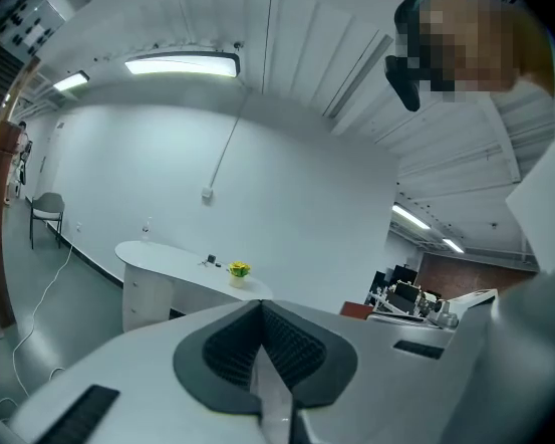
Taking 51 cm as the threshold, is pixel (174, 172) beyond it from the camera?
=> Yes
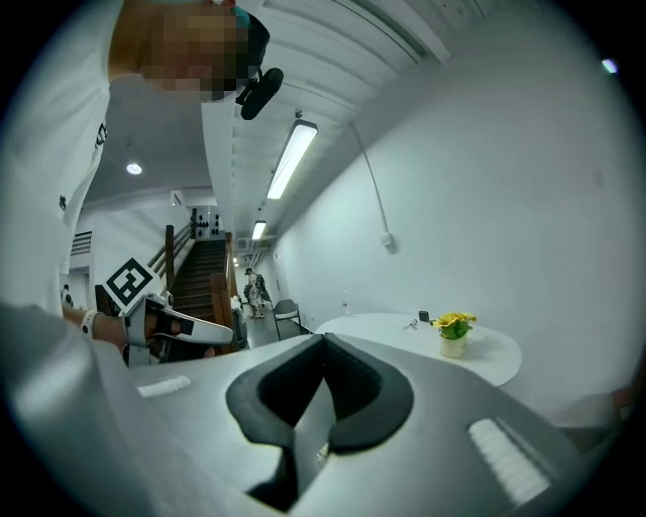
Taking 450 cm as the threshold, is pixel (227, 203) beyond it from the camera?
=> No
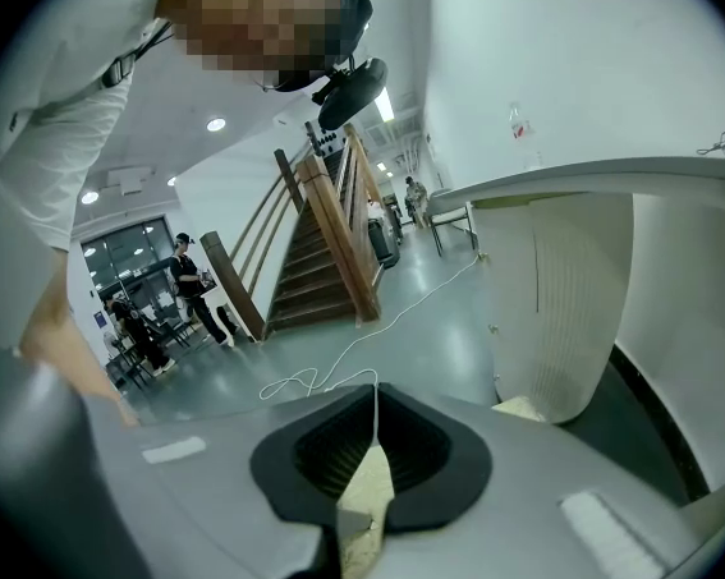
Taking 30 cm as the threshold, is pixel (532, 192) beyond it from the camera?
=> No
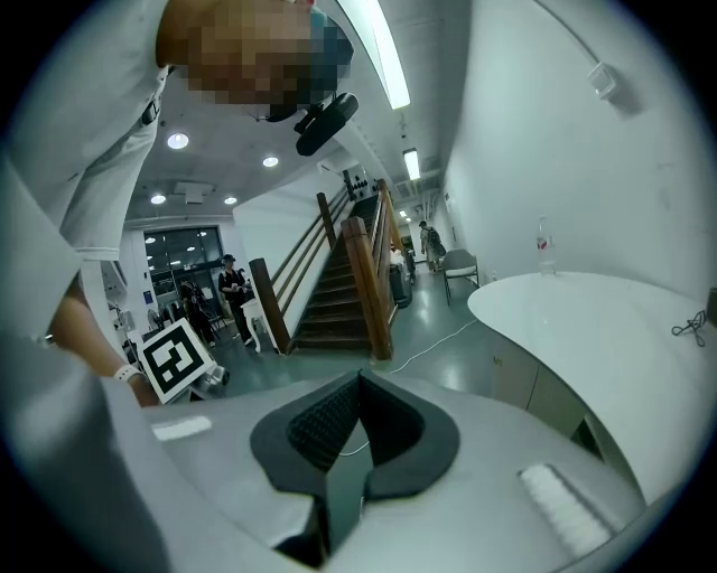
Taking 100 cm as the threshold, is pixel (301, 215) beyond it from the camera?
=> Yes
